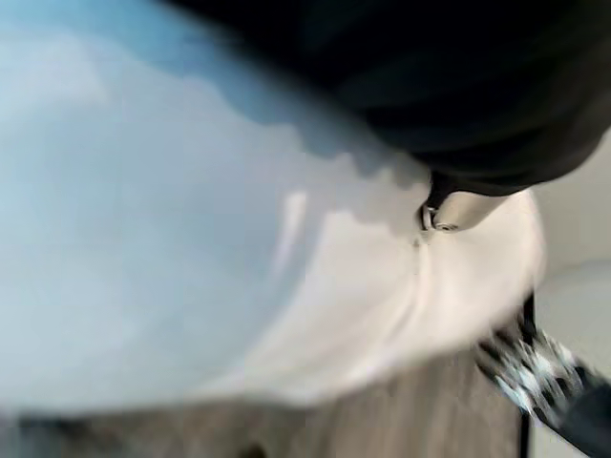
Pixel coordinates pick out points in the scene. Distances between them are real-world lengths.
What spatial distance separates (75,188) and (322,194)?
59 mm

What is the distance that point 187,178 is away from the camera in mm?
74

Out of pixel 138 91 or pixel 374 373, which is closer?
pixel 138 91

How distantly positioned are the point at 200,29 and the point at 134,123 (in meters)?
0.025

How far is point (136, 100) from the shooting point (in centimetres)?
6.7

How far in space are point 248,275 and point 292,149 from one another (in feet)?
0.121

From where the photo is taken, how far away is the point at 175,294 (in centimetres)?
7.9

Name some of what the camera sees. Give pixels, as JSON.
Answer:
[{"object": "white cloth", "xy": [362, 306]}]

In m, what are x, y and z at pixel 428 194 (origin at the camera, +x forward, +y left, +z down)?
(0.098, -0.038, -0.017)

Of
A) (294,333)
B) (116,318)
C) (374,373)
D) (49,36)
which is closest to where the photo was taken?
(49,36)

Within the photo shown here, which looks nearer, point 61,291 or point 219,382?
point 61,291

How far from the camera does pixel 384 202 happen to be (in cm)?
9.9

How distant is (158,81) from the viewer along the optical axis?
6.6 cm

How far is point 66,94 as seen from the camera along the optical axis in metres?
0.061

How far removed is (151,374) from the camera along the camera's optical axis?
0.089m

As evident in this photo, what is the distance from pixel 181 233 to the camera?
7.6cm

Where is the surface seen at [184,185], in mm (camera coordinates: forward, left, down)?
(74, 31, -15)
